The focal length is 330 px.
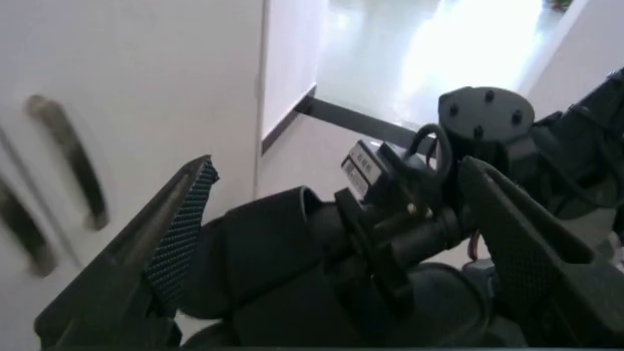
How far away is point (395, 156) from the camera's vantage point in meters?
0.258

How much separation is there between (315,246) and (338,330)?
0.215 feet

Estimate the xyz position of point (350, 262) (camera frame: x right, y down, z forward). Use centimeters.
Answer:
(3.1, 6.9, 25.8)

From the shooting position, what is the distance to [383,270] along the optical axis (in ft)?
0.793

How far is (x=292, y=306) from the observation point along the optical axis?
235 mm

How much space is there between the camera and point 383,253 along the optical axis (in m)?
0.245

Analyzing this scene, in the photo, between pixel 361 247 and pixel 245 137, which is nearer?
pixel 361 247

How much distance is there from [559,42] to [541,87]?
0.162m

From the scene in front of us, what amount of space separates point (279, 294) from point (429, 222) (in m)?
0.127

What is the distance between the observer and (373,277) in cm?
25.2

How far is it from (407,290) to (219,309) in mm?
146

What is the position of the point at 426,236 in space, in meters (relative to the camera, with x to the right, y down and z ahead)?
(0.088, 0.047, 0.250)

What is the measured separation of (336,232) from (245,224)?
8.0 centimetres

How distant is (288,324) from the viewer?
0.227 meters

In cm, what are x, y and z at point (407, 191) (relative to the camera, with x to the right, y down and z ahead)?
(7.5, 1.2, 25.6)

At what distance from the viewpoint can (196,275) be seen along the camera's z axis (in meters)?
0.273

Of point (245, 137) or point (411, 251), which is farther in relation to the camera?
point (245, 137)

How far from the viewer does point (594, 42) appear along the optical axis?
1108 millimetres

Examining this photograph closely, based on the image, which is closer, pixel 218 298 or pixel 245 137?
pixel 218 298

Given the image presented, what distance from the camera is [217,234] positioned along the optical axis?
29.0 centimetres

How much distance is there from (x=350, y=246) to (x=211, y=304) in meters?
0.121
